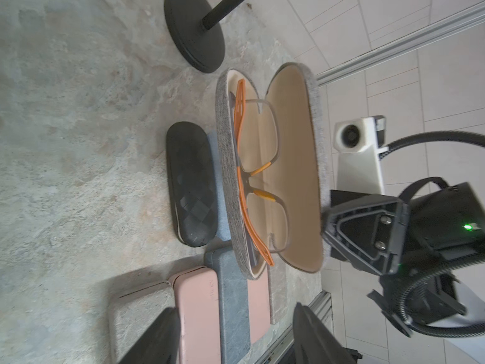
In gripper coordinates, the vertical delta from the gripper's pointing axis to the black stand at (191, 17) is 17cm up.
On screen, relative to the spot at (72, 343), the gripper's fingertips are higher.
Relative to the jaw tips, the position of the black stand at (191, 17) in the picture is higher.
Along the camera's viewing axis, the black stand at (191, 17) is 32cm out.
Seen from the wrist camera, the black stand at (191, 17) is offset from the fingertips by 7cm to the left.
